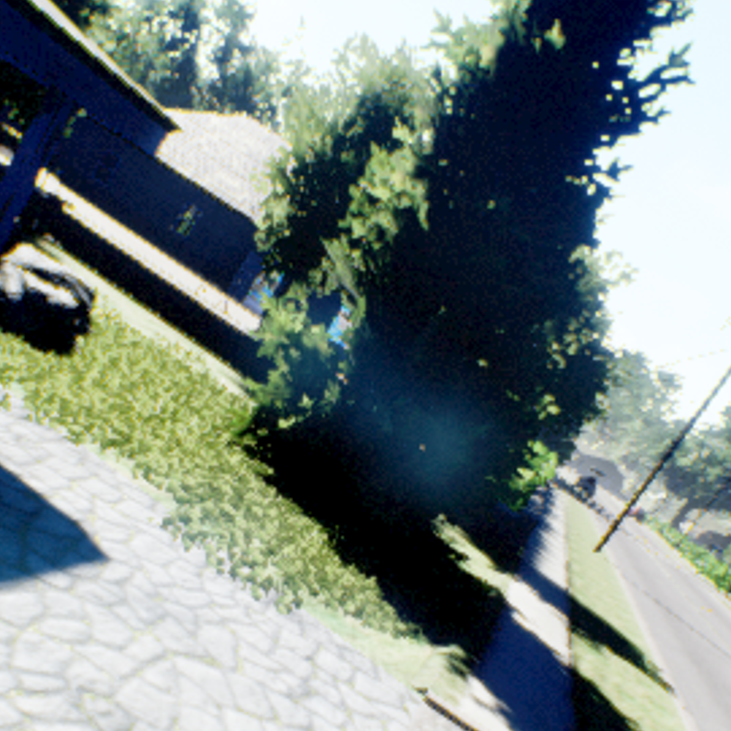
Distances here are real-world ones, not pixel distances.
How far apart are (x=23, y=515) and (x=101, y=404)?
3.90m

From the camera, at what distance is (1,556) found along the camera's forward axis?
5.17 meters

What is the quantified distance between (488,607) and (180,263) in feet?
104

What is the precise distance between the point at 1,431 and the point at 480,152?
7.99 m

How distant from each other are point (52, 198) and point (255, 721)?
18007mm

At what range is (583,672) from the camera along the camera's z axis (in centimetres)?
1140

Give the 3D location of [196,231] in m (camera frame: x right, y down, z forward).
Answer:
(-8.05, -5.98, 41.82)

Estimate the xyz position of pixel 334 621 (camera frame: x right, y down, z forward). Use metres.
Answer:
(-0.30, 2.38, 7.71)

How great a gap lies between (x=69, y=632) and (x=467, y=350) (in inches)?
347

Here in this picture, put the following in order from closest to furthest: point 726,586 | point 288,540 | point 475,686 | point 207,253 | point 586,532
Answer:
point 475,686 < point 288,540 < point 586,532 < point 207,253 < point 726,586

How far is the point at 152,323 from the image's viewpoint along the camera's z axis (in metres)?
18.2

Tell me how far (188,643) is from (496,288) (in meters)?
8.16

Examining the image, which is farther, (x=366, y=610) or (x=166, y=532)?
(x=366, y=610)

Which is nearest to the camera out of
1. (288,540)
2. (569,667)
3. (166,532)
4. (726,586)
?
(166,532)

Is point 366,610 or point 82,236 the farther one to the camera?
point 82,236

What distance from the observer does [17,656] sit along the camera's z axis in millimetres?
4273

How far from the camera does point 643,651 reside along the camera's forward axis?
16.2 m

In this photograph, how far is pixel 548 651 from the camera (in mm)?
11381

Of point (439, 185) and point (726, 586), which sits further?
point (726, 586)

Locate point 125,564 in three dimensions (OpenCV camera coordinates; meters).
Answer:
(-1.78, 1.49, 6.16)

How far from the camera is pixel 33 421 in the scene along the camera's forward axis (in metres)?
7.94

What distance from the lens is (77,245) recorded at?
20.5 metres

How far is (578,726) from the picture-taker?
29.0 feet
